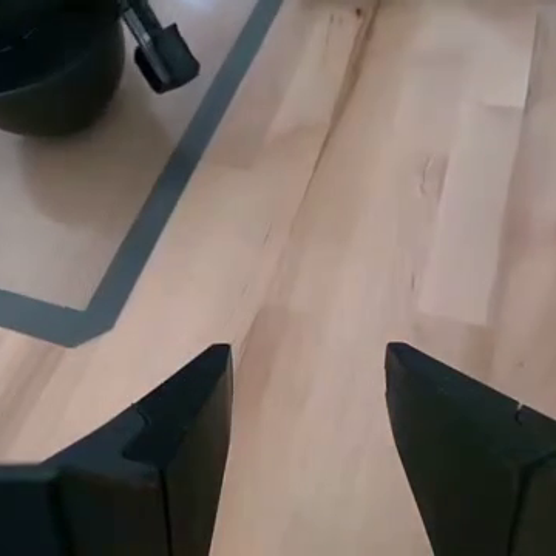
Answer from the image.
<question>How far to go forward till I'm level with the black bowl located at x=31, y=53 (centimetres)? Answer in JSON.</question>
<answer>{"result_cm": 37.3}</answer>
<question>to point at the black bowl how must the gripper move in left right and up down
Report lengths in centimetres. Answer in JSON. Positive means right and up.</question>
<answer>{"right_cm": -21.5, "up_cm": 9.6}</answer>
